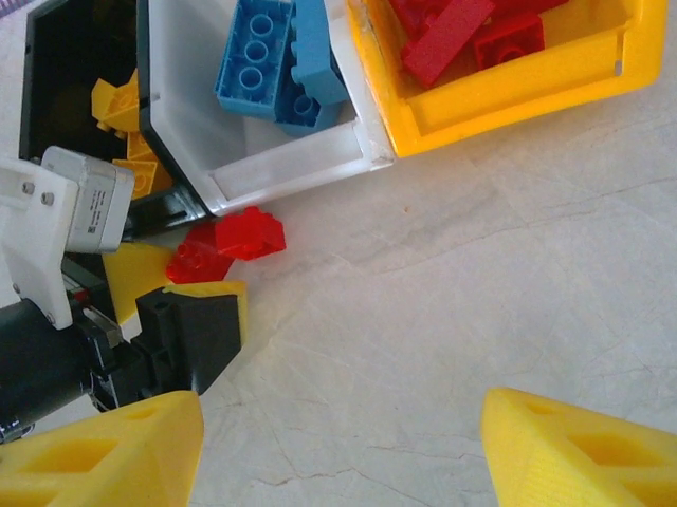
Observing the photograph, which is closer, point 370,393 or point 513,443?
point 513,443

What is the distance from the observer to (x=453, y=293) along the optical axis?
0.739 ft

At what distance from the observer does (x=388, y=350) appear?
234mm

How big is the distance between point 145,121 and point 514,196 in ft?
0.680

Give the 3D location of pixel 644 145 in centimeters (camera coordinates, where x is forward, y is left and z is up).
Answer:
(20.1, -15.2, 5.4)

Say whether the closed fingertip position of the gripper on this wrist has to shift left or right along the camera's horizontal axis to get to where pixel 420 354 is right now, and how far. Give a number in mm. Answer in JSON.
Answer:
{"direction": "right", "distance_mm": 46}

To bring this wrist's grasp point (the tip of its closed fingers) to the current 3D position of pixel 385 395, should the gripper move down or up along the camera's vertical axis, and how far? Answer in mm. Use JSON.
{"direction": "down", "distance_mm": 43}

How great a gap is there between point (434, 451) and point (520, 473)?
154 millimetres

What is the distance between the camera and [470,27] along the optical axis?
0.673 feet

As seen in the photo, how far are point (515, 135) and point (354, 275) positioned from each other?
0.390 ft

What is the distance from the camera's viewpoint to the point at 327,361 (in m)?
0.247

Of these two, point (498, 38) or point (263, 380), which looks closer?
point (498, 38)

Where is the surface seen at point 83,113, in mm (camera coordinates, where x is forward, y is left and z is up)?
(319, 194, 110)

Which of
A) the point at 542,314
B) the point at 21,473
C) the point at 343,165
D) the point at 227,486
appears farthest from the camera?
the point at 227,486

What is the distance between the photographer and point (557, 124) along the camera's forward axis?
219mm

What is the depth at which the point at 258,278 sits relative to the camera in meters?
0.278

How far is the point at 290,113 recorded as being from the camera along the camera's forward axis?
0.824 ft

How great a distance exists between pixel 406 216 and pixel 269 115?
98 millimetres

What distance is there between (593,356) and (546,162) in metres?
0.100

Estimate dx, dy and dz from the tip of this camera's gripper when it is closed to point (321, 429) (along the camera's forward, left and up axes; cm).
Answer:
(14.9, 0.9, -6.7)

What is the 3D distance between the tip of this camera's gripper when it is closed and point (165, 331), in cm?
13.1

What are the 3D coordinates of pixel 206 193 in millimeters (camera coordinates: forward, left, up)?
(252, 77, 37)

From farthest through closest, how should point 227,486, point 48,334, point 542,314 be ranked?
1. point 227,486
2. point 542,314
3. point 48,334

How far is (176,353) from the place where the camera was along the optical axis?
7.98 inches

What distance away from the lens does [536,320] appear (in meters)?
0.206

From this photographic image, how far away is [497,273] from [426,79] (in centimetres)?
10.6
